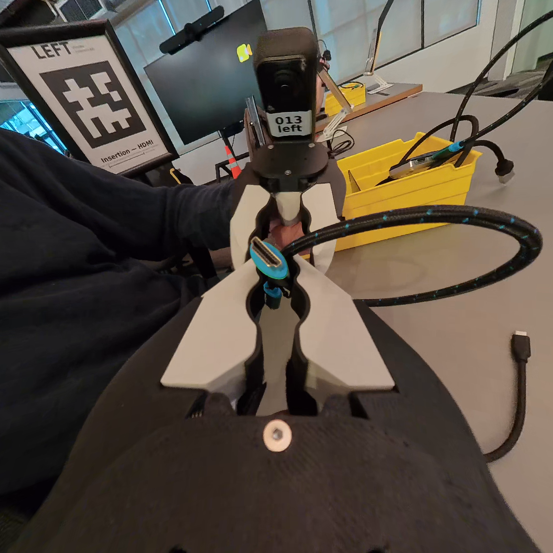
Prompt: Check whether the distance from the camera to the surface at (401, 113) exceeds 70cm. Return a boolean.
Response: true

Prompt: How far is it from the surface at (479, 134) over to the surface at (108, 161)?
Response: ~78cm

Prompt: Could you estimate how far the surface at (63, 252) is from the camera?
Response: 28cm or so.

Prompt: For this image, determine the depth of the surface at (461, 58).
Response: Roughly 368cm.

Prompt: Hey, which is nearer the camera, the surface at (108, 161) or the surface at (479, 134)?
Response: Looks like the surface at (479, 134).

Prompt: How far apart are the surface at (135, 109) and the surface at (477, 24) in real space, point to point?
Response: 550cm

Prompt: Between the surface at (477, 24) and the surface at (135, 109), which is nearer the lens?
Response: Looks like the surface at (135, 109).

